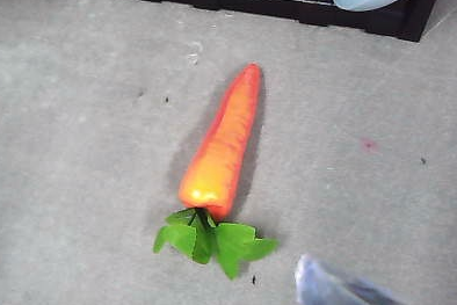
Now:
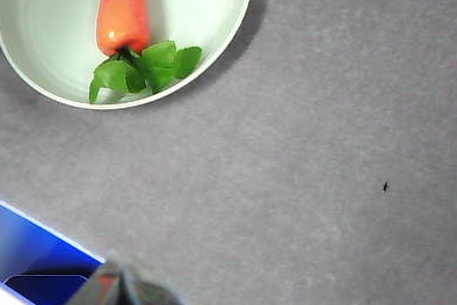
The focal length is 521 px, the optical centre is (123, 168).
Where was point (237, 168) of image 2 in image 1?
[123, 280]
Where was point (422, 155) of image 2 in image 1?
[281, 247]
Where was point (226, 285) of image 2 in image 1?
out of view
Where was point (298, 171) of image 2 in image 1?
[178, 275]
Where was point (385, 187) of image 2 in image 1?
[254, 280]
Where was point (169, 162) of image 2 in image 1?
[62, 282]
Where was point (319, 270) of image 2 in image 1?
out of view
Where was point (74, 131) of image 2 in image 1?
out of view
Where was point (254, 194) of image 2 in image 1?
[141, 303]
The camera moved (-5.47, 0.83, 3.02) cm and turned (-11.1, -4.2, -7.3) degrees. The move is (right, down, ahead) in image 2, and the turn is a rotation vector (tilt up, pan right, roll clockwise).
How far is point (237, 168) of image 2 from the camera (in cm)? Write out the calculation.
Same point in image 1: (123, 280)
Lens distortion: small
With the camera's turn undone = (123, 280) rotated by (11.1, 4.2, 7.3) degrees = (153, 179)
Shift in x = 153 - 237 = -84 px
Pixels from centre = 153 - 123 = 30 px
Depth = (focal length * move right - pixels from centre * move ahead) / shift = (521 * (-5.47) - 30 * 3.02) / (-84) = (-2849.87 - 90.6) / (-84) = -2940.47 / (-84) = 35.0 cm
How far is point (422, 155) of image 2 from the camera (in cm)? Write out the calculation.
Same point in image 1: (281, 247)
Lens distortion: small
With the camera's turn undone = (281, 247) rotated by (11.1, 4.2, 7.3) degrees = (316, 168)
Shift in x = 316 - 422 = -106 px
Pixels from centre = 316 - 123 = 193 px
Depth = (focal length * move right - pixels from centre * move ahead) / shift = (521 * (-5.47) - 193 * 3.02) / (-106) = (-2849.87 - 582.86) / (-106) = -3432.73 / (-106) = 32.4 cm
